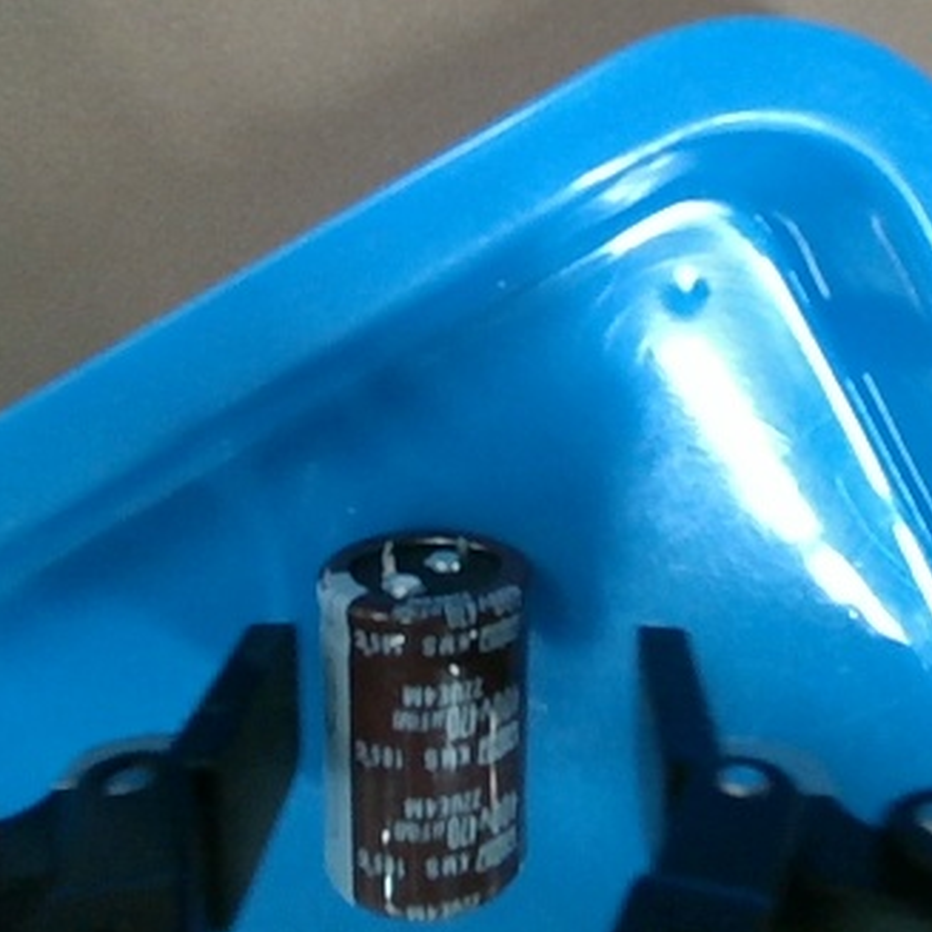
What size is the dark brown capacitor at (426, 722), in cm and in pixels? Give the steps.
Physical span ≈ 5.1 cm
Opposite edges: (419, 533), (435, 917)
Apparent span = √((435 − 419)² + (917 − 533)²) = 384 px
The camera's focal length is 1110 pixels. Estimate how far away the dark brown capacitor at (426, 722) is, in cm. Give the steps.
Depth = focal length × physical span / apparent span = 1110 × 5.1 / 384 = 14.7 cm
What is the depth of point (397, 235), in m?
0.13
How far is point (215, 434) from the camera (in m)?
0.14
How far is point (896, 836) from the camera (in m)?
0.11
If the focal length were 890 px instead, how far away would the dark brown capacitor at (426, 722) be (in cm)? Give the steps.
Depth = focal length × physical span / apparent span = 890 × 5.1 / 384 = 11.8 cm
